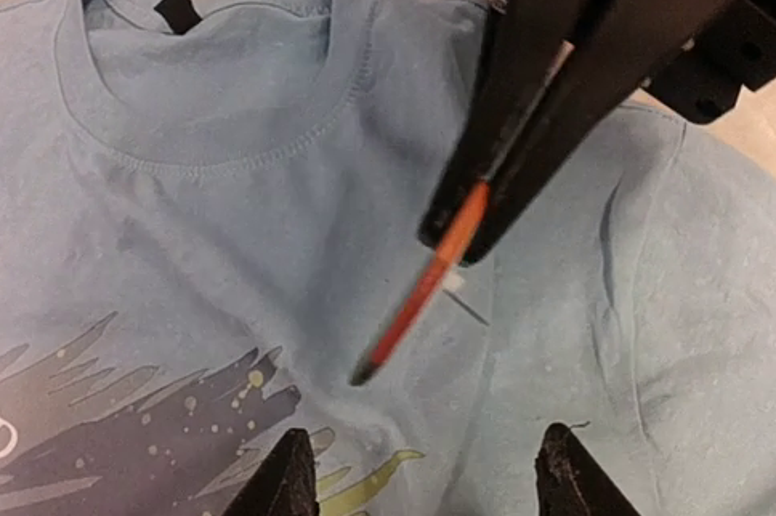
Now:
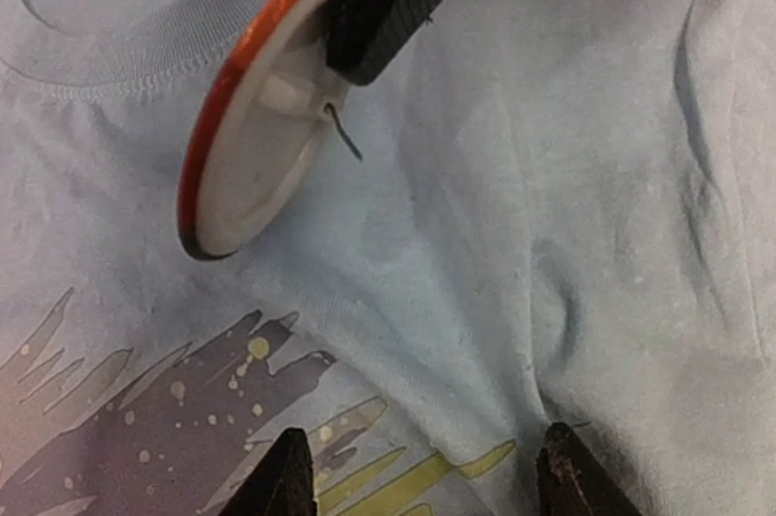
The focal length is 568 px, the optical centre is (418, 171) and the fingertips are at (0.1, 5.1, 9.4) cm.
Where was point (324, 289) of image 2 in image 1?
[308, 341]
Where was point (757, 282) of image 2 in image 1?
[641, 383]
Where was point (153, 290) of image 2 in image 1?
[182, 325]
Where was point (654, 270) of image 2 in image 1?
[561, 363]
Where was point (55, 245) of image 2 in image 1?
[104, 277]
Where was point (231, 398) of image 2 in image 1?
[232, 414]
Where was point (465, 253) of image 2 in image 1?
[423, 330]
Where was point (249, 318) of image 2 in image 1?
[250, 354]
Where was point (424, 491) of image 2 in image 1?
[365, 501]
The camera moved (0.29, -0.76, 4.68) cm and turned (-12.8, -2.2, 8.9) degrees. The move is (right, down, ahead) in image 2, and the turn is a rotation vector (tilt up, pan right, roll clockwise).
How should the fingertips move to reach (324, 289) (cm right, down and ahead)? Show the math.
Same point in image 1: (308, 341)
Lens distortion: too large to triangulate
Depth by eye ≈ 11.6 cm
Right of the camera = (x − centre x) × depth ÷ focal length = (324 − 418) × 11.6 ÷ 568 = -1.9 cm
Down from the camera = (y − centre y) × depth ÷ focal length = (289 − 171) × 11.6 ÷ 568 = 2.4 cm
From the fingertips = (right, down, depth) − fingertips = (-1.9, 2.4, 11.6) − (0.1, 5.1, 9.4) = (-2.0, -2.7, 2.2) cm
If I closed now, would that point be between the fingertips? no
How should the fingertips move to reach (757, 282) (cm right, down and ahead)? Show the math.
Same point in image 1: (641, 383)
Lens distortion: too large to triangulate
Depth by eye ≈ 10.4 cm
Right of the camera ≈ 7.2 cm
Down from the camera ≈ 2.4 cm
From the fingertips = (right, down, depth) − fingertips = (7.2, 2.4, 10.4) − (0.1, 5.1, 9.4) = (7.1, -2.7, 1.0) cm
If I closed now, would that point be between the fingertips? no
